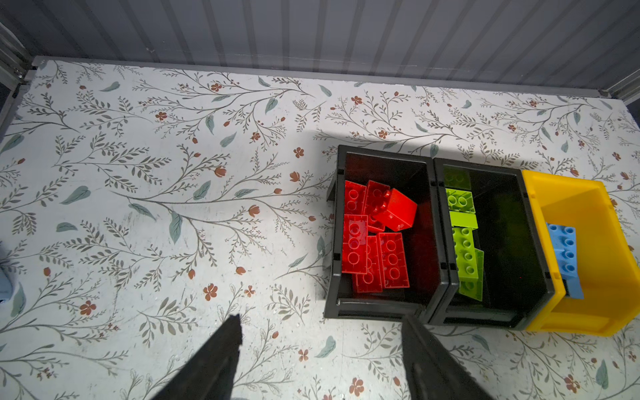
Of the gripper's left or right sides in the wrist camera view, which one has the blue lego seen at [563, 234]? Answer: Right.
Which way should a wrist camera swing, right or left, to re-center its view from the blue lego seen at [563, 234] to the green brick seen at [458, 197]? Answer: Left.
